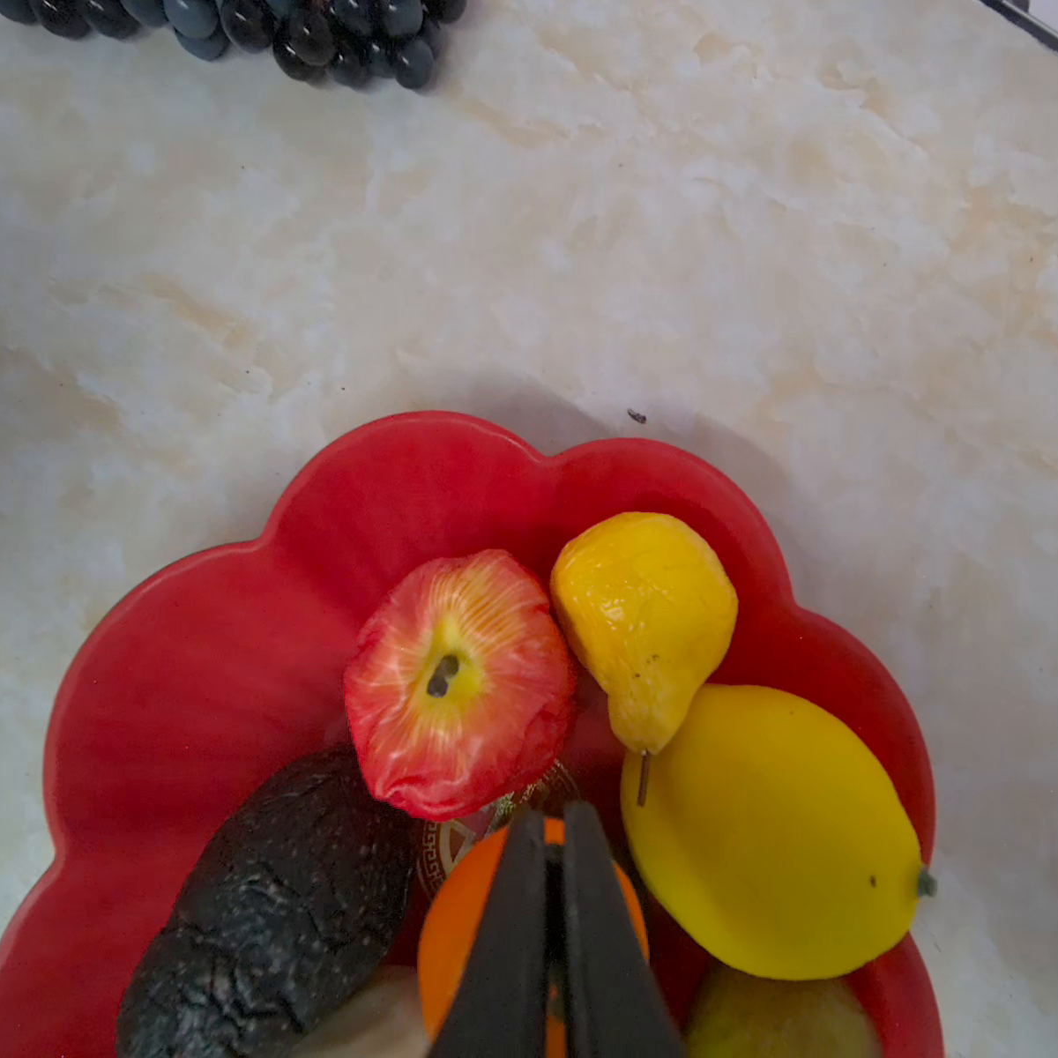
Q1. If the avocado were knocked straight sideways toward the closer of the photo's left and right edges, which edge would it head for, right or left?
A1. left

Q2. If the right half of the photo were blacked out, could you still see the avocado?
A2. yes

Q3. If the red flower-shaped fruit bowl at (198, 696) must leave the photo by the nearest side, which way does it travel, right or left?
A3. left

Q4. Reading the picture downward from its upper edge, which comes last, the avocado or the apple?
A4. the avocado

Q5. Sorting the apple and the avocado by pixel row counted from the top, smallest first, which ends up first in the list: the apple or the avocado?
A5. the apple

